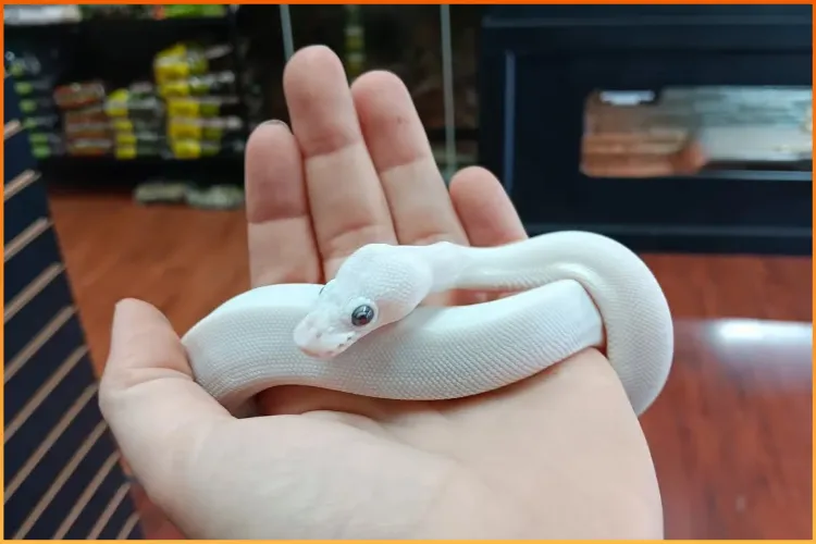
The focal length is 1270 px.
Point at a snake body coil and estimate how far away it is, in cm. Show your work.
Pixel: (453, 336)
Opposite edges: (187, 349), (666, 301)
Apparent span = √((666 − 187)² + (349 − 301)²) = 481 px
Real span ≈ 12.8 cm
Distance from the camera = focal length × real span ÷ apparent span = 1270 × 12.8 ÷ 481 = 33.8 cm
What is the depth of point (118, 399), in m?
0.32
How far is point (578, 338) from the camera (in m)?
0.34
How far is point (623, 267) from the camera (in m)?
0.35
